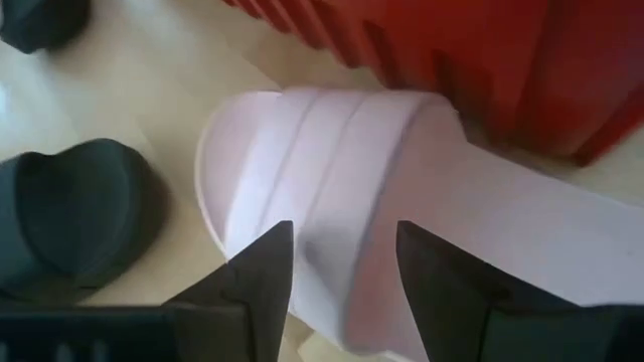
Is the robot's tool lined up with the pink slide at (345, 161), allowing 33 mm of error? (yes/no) yes
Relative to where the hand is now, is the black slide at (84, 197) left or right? left
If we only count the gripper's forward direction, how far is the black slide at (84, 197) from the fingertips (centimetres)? 8.9 cm
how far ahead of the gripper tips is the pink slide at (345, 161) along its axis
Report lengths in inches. 0.5 in
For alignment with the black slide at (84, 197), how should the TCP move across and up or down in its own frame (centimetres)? left 15.9 cm, down 2.5 cm
